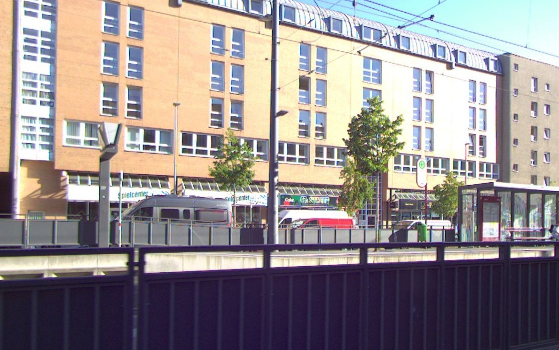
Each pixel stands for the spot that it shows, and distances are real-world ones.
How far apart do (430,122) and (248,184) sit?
20.8 metres

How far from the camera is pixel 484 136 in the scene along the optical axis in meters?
49.9

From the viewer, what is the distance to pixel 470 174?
1917 inches

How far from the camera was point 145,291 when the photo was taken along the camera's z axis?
27.6 feet

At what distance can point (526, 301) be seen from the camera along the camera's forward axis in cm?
377

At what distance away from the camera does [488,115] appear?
5050cm

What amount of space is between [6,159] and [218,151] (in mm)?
13302

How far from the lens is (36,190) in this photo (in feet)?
103

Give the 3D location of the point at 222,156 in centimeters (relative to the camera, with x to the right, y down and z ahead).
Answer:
(-442, -138, 3660)

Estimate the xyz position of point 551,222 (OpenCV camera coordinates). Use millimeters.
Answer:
(13798, 2307, 22800)

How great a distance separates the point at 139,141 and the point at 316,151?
16.8 meters

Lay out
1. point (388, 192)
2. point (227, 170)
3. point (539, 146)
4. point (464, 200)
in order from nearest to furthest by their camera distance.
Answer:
point (464, 200) < point (227, 170) < point (388, 192) < point (539, 146)

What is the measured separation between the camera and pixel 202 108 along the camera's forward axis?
3624 centimetres

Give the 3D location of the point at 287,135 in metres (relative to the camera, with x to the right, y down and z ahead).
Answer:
(0.71, -3.16, 39.19)

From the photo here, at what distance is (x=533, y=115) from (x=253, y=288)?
5401cm

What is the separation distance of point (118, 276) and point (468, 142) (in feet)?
160

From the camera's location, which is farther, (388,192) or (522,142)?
(522,142)

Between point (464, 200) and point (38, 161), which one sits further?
point (38, 161)

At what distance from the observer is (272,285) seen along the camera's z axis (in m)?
9.19

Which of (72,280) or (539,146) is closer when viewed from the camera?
(72,280)

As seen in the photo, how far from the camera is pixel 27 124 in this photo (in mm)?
31244

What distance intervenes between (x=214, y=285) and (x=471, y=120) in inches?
1837

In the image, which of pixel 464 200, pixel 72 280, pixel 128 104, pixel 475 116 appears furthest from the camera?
pixel 475 116
